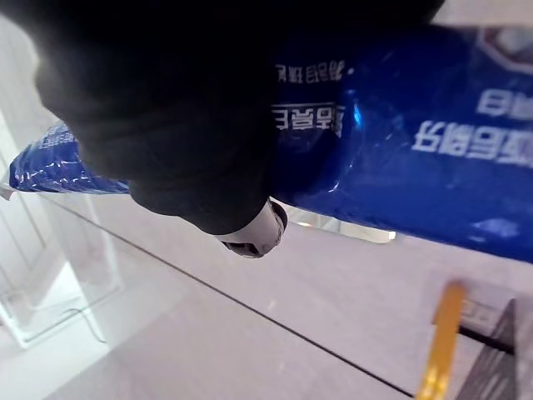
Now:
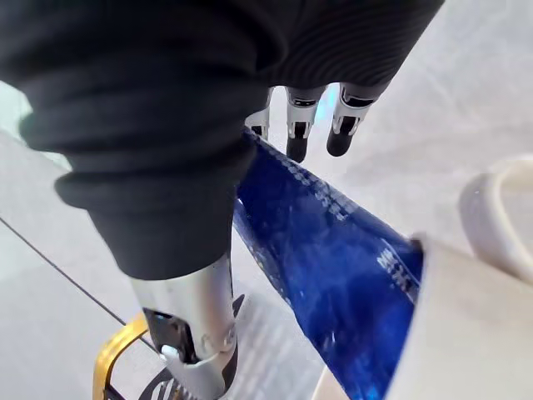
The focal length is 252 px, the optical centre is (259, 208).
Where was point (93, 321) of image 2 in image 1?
[259, 345]
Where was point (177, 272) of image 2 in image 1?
on the gripper
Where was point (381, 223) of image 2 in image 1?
moved
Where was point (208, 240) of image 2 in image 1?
on the gripper
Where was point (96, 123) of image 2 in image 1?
on the gripper
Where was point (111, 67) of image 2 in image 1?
on the gripper
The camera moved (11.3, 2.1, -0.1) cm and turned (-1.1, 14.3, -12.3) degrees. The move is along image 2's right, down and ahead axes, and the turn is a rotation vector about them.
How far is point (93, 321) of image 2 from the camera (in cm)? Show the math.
Match in image 1: (259, 345)
Lens distortion: small
Without the rotation = (259, 345) rotated by (1.1, -14.3, 12.3) degrees = (165, 335)
Parallax in x = 165 - 93 = 72 px
Pixels from centre = 165 - 259 = -94 px
Depth = (focal length * move right - pixels from centre * move ahead) / parallax = (252 * 11.3 - (-94) * (-0.1)) / 72 = (2847.6 - 9.4) / 72 = 2838.2 / 72 = 39.4 cm
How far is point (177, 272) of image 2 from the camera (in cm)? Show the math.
Match in image 1: it moves with the camera, so can't triangulate
Depth ≈ 6.1 cm
